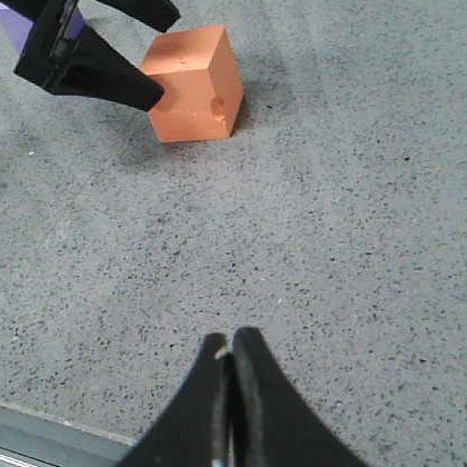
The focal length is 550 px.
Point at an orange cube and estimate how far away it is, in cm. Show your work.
Location: (192, 62)
Edge pixels: (183, 31), (202, 139)
Size in pixels = sqrt((202 - 183)**2 + (139 - 31)**2) = 110 px
Actual size ~ 8.2 cm
Depth = focal length * actual size / size in pixels = 550 * 8.2 / 110 = 41.0 cm
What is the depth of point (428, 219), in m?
0.317
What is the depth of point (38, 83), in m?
0.360
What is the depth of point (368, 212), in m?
0.333
